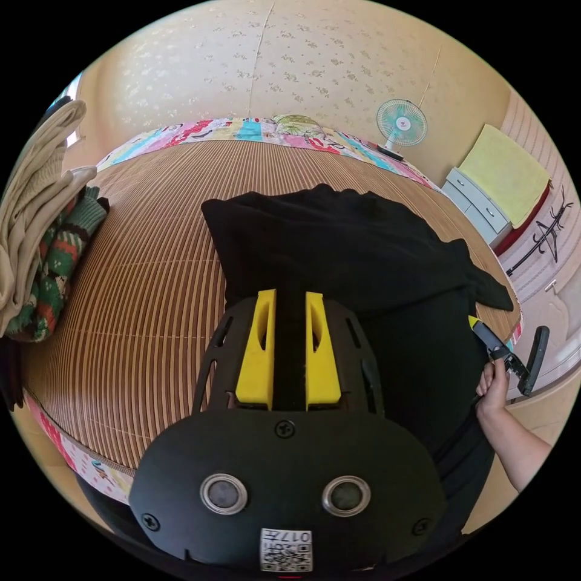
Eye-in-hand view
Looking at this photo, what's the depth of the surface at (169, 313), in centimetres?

approx. 16.5 centimetres

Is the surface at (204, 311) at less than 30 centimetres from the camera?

yes

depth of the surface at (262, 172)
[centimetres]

approx. 37.4 centimetres

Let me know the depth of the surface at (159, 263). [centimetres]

approx. 19.1 centimetres

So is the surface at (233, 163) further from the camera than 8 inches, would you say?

yes

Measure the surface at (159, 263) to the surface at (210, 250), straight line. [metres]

approx. 0.076 metres

